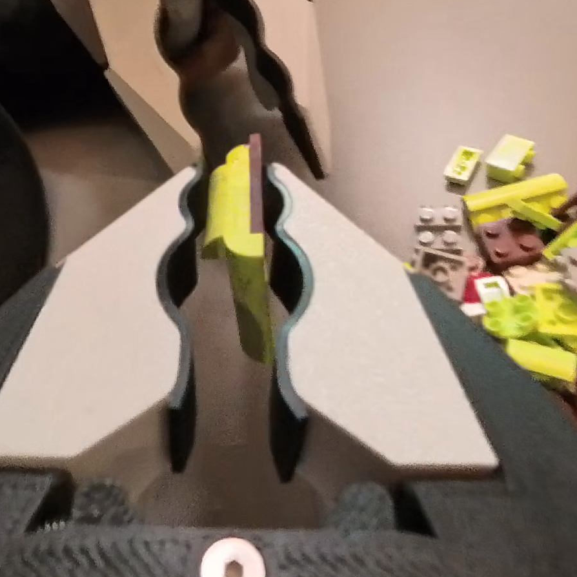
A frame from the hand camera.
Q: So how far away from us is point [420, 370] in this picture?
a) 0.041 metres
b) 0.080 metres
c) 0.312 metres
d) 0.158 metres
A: b) 0.080 metres
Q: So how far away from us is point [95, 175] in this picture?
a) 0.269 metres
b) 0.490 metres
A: a) 0.269 metres
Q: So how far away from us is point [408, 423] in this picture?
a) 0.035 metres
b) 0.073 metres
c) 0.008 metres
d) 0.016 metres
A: b) 0.073 metres
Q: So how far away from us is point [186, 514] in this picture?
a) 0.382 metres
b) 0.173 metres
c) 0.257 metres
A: b) 0.173 metres
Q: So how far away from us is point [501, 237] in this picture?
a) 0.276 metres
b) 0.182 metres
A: b) 0.182 metres
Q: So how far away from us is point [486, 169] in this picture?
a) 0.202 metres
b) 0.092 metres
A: a) 0.202 metres
